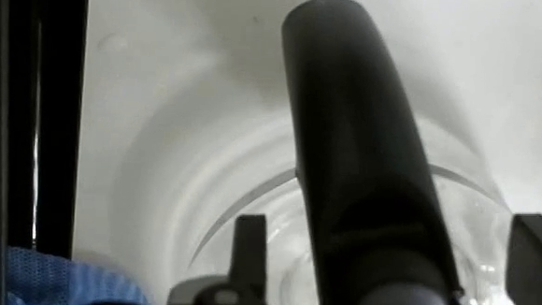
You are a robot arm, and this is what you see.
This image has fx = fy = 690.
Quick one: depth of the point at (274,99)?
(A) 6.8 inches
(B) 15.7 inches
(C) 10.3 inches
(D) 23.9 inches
(C)
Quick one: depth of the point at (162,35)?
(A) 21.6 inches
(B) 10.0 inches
(B)
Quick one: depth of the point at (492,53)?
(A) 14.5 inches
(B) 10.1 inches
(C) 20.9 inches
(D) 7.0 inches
(B)
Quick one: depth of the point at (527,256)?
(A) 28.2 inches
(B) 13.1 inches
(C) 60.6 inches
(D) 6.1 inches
(D)
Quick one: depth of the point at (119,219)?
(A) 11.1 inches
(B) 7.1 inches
(A)
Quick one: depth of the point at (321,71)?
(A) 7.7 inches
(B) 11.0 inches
(A)
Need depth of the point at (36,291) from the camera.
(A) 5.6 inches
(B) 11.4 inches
(B)
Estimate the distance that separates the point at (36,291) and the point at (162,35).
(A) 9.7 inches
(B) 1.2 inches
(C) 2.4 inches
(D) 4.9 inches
(D)
